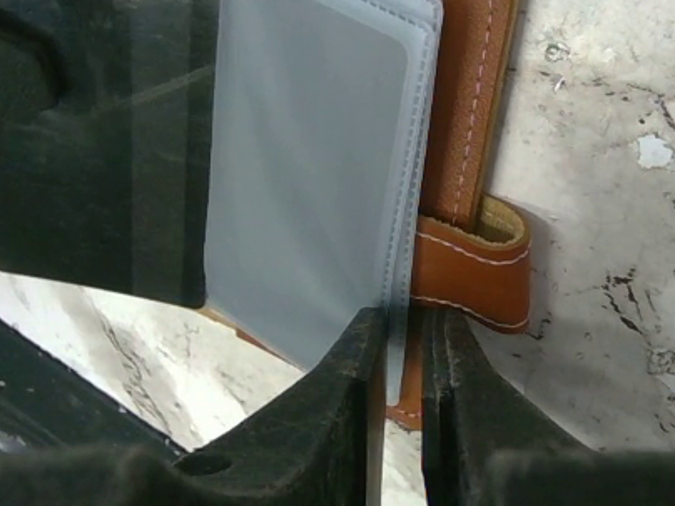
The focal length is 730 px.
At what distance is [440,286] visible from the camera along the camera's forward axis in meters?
0.14

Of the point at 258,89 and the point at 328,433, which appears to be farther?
the point at 258,89

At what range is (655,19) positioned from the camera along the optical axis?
4.07 inches

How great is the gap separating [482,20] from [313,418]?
68mm

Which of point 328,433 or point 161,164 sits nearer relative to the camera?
point 328,433

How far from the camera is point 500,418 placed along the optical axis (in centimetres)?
8.7

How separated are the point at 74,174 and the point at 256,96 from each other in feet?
0.18

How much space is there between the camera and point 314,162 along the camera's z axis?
14.3 cm

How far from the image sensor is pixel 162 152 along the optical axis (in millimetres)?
168

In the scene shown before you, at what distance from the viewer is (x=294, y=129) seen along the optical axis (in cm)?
14.3

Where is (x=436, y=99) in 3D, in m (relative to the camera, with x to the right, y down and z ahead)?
(0.018, -0.027, 0.125)

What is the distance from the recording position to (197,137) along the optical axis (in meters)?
0.16

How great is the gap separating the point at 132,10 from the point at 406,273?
0.08 meters

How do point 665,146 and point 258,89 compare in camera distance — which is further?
point 258,89

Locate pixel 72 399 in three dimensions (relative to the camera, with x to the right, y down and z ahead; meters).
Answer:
(-0.090, 0.051, 0.268)

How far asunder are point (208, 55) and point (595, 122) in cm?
7.8

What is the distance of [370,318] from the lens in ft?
0.45

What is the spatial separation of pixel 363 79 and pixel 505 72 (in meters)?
0.03

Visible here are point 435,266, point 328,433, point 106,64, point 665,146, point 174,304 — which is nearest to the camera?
point 328,433

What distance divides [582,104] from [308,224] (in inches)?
2.42

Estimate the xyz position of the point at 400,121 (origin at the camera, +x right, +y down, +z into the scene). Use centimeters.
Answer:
(1.1, -2.3, 12.5)

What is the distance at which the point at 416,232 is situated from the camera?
135mm

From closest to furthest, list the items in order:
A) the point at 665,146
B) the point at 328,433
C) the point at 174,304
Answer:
1. the point at 328,433
2. the point at 665,146
3. the point at 174,304
